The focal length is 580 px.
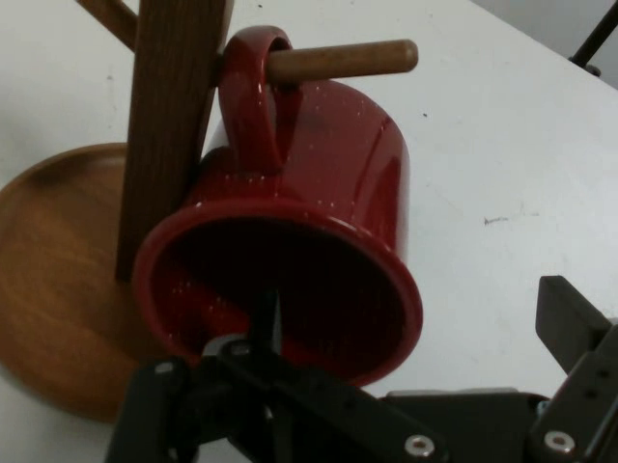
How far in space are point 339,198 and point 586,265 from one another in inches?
11.27

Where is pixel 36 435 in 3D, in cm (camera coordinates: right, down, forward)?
(-10.9, 8.2, 23.4)

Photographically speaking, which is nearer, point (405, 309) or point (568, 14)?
point (405, 309)

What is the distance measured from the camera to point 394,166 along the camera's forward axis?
0.710 feet

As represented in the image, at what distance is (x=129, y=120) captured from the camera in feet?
0.63

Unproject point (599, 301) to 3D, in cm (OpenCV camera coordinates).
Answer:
(18.7, 4.6, 38.2)

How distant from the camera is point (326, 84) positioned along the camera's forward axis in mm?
229

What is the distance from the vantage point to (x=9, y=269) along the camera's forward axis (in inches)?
10.01

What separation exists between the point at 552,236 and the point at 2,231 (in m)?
0.34

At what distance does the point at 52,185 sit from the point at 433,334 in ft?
0.69

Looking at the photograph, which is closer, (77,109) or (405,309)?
(405,309)

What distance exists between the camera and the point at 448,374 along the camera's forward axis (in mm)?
312

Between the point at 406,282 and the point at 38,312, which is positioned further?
the point at 38,312

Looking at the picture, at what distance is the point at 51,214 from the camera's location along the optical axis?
0.28 m

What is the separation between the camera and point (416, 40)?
1.643 ft

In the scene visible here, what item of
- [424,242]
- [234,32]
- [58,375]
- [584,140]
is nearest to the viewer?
[58,375]

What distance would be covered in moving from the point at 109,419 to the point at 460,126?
12.87 inches

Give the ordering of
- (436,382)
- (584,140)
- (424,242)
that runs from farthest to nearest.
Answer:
(584,140), (424,242), (436,382)

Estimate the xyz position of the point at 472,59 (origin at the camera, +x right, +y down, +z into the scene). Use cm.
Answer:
(14.2, -15.0, 51.2)

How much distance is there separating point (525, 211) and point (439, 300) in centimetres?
11.8

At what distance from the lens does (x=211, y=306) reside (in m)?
0.24

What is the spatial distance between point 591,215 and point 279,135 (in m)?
0.33

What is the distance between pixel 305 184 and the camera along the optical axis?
0.18m
